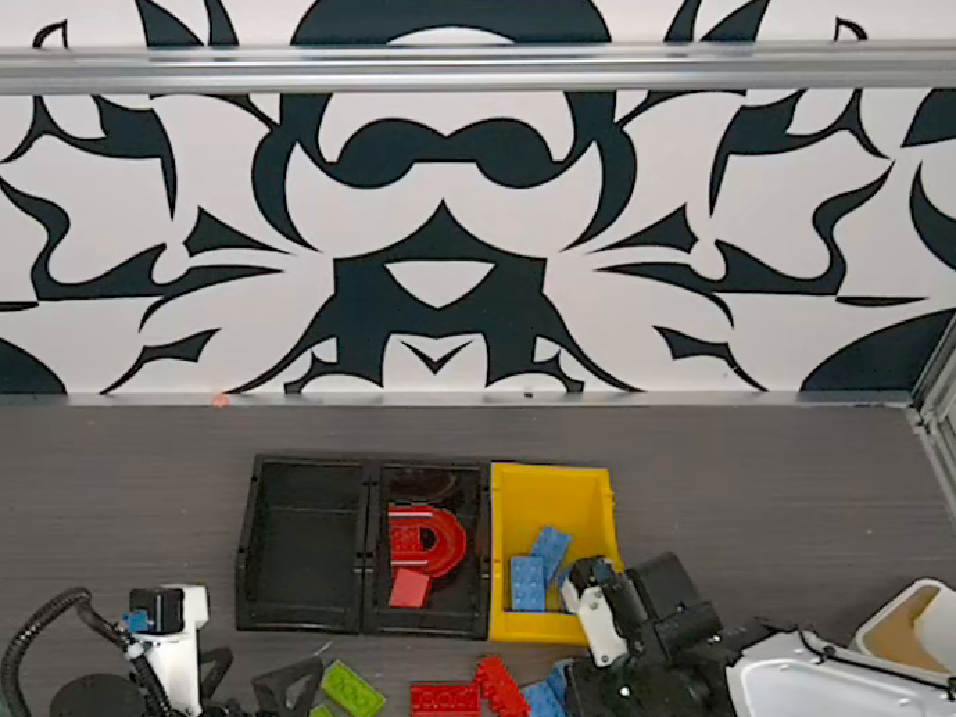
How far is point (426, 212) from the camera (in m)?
1.101
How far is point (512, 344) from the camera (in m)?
1.238
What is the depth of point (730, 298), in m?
1.196
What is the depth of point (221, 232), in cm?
111.7
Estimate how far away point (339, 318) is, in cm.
119.0
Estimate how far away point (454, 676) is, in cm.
101.1
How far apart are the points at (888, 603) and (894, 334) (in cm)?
39.0
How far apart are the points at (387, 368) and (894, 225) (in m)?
0.572
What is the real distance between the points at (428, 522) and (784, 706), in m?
0.517
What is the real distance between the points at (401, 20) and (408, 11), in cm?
1.5
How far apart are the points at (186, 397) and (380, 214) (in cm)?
34.8
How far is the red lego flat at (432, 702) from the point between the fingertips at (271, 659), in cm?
20.9
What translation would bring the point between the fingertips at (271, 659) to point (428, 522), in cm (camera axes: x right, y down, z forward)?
13.4, -10.6, 28.2
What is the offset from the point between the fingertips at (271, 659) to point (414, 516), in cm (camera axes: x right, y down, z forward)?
12.0, -11.2, 29.0
